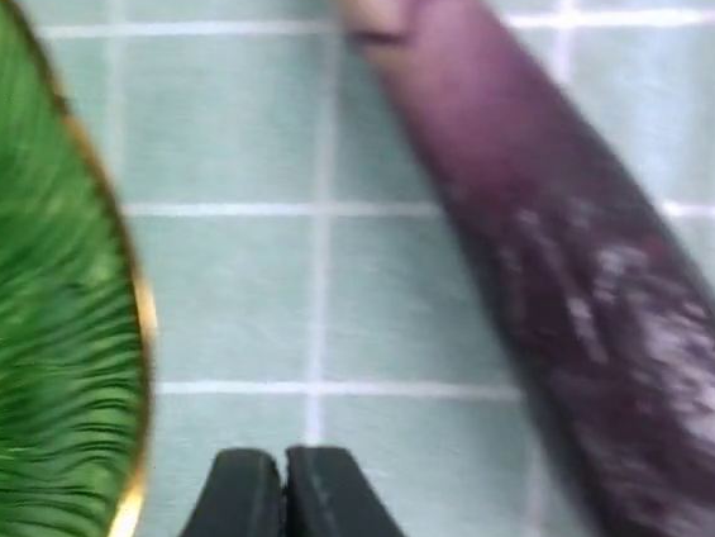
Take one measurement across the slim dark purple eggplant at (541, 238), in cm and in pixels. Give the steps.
Physical size ≈ 3.4 cm
Opposite edges: (475, 273), (639, 188)
Size in the image = √((639 - 475)² + (273 - 188)²) = 185 px
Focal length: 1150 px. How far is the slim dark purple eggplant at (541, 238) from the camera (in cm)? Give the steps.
Depth = focal length × physical size / size in the image = 1150 × 3.4 / 185 = 21.1 cm
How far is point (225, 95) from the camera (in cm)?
24.3
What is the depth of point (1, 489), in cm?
25.8
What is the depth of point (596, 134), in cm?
21.8
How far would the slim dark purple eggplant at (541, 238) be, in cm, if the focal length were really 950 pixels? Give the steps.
Depth = focal length × physical size / size in the image = 950 × 3.4 / 185 = 17.5 cm
